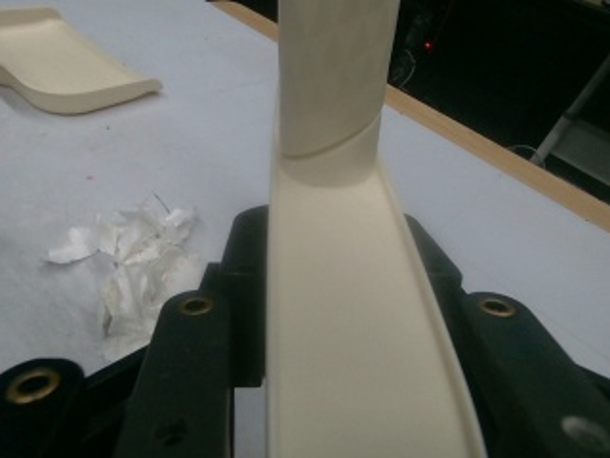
Question: distance from camera to point (544,138)?
Answer: roughly 60.9 in

Question: How far is point (185,407) from where the picture was taken?
Answer: roughly 2.0 in

Question: From the camera's point of view, is point (46,434) more than 4 in away?
Answer: nope

Question: From where the camera stands, is point (414,29) or point (258,336) closer?
Answer: point (258,336)

Question: How far into the scene is point (157,197), counting from the camera?
Answer: roughly 10.6 in

Question: How far is point (559,94) from me, looking through this camera?
Answer: roughly 57.7 in

